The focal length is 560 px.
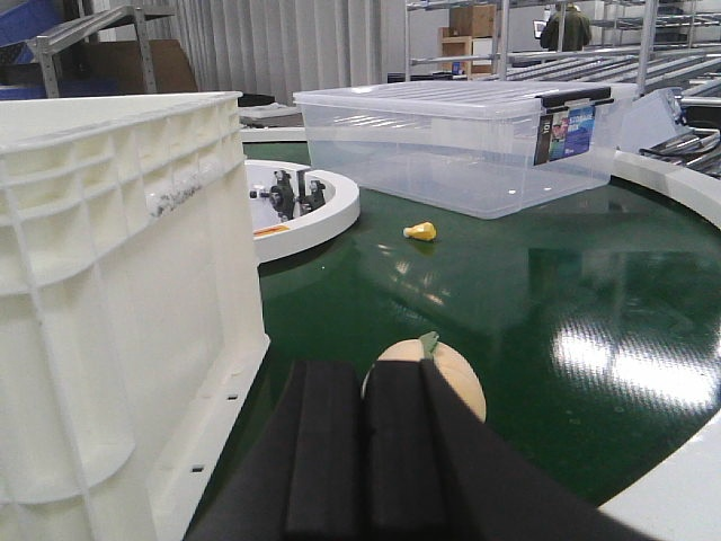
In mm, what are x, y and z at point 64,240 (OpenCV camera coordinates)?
(-117, -6, 224)

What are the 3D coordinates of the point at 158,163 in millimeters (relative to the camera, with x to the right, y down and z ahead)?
(-105, -48, 292)

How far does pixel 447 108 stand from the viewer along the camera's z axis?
83.9cm

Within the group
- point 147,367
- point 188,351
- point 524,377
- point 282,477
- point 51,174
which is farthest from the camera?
point 524,377

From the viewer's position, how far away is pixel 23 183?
0.20 metres

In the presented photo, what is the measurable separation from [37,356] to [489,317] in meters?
0.41

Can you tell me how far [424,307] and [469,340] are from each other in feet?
0.28

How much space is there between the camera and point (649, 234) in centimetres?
73.6

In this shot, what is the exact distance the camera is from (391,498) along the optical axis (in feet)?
0.26

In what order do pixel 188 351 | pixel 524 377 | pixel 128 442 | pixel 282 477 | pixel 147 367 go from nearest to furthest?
pixel 282 477 < pixel 128 442 < pixel 147 367 < pixel 188 351 < pixel 524 377

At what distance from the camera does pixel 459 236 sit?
2.560 ft

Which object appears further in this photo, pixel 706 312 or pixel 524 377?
pixel 706 312

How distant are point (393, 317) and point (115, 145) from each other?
360 millimetres

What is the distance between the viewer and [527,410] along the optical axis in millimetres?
403

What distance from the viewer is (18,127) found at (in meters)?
0.47

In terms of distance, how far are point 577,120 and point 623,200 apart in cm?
14.9

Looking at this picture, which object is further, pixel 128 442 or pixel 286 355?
pixel 286 355

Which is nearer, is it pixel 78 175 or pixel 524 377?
pixel 78 175

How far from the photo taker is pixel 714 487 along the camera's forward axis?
27.8cm

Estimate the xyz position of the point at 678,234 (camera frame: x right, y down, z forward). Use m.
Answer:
(0.414, -0.026, 0.728)

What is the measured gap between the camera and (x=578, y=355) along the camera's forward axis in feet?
1.54

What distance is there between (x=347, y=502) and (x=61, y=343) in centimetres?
19.4

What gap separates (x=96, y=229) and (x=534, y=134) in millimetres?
727
